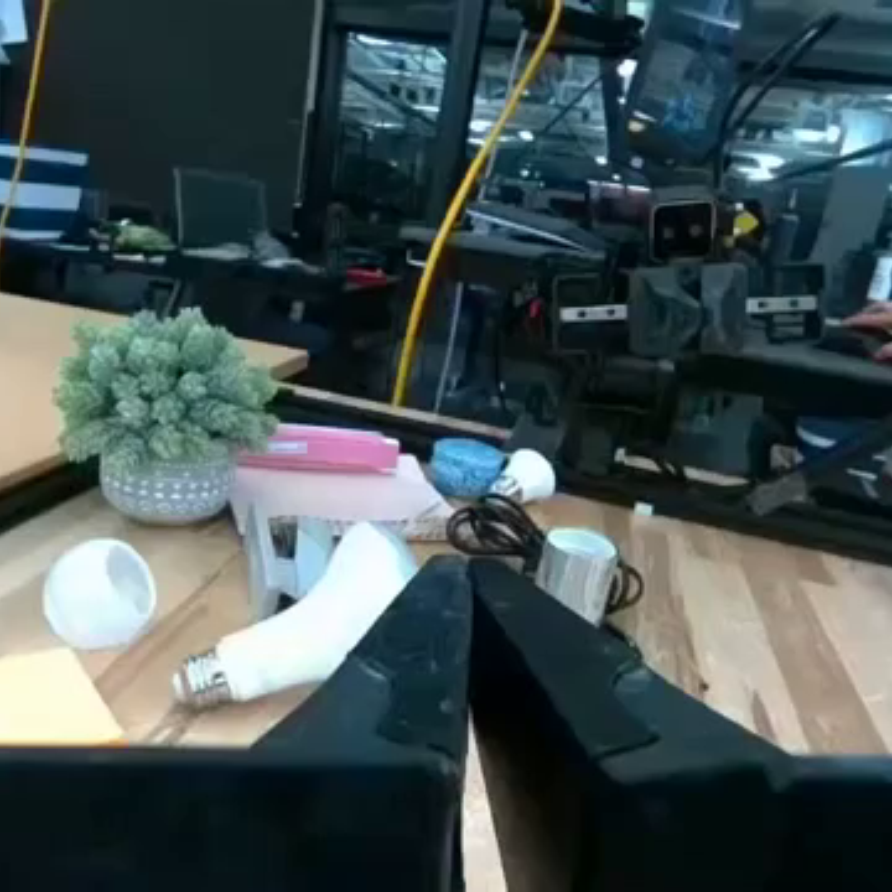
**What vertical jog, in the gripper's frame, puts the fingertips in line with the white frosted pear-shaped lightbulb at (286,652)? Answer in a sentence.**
The up/down offset of the white frosted pear-shaped lightbulb at (286,652) from the tool axis, in gripper coordinates, is 16.4 cm down.

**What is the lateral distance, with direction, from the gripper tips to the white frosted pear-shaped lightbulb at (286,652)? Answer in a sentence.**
I need to move sideways to line up with the white frosted pear-shaped lightbulb at (286,652), and the move is 5.3 cm left.

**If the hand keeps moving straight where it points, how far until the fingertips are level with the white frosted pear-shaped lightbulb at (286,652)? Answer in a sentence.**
Moving straight along its axis, the tool tip reaches the level of the white frosted pear-shaped lightbulb at (286,652) after 23.0 cm.

